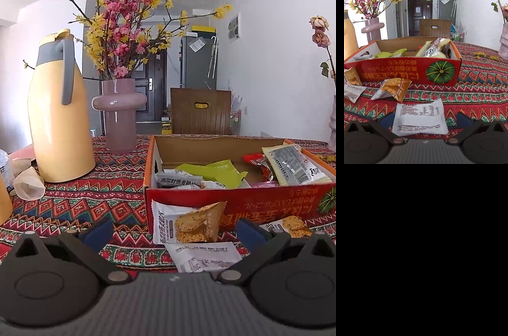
hey which is further back, the spot at column 124, row 106 or the spot at column 175, row 239
A) the spot at column 175, row 239
B) the spot at column 124, row 106
=> B) the spot at column 124, row 106
Looking at this photo, what's the depth of the box at pixel column 268, row 203?
A) 2 in
B) 4 in
C) 1 in
D) 9 in
=> D) 9 in
How far does the spot at column 183, row 109 lie from the point of view of this shot?
A) 47 in
B) 15 in
C) 27 in
D) 84 in
=> A) 47 in
what is the distance from camera to the spot at column 204, row 64 minus the distance to the spot at column 228, row 78
A) 25 in
B) 36 in
C) 53 in
D) 17 in
=> D) 17 in
Would the spot at column 187, row 125 be farther from the viewpoint than the spot at column 255, row 179?
A) No
B) Yes
=> B) Yes
Next, the distance between the box at pixel column 268, row 203 and the spot at column 228, row 78.
A) 379 in
B) 100 in
C) 195 in
D) 738 in
=> B) 100 in
How far apart are the spot at column 183, row 109 and the spot at column 187, row 125 in real space, point to point?
A) 21 in
B) 2 in
C) 10 in
D) 4 in
=> D) 4 in
